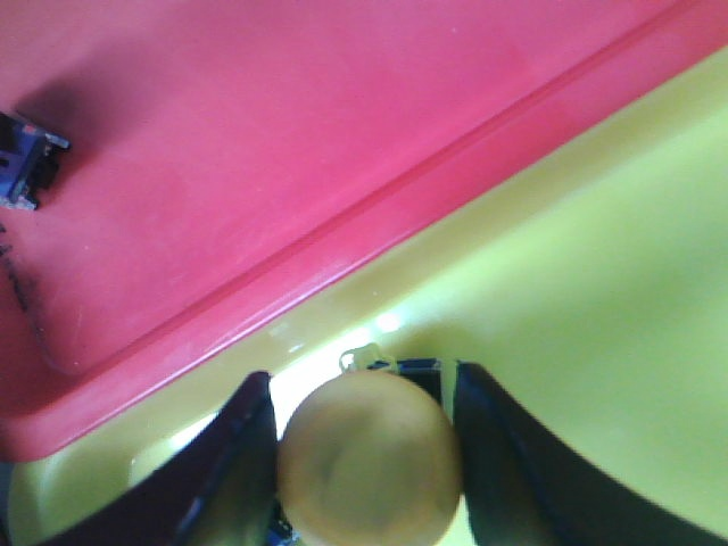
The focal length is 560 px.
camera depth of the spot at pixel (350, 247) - 0.160 m
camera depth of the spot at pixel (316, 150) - 0.196 m
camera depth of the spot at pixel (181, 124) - 0.207 m
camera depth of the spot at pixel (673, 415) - 0.167 m
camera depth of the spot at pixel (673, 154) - 0.173 m
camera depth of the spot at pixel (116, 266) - 0.206 m
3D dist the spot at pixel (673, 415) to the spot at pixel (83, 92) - 0.234 m
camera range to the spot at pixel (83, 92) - 0.216 m
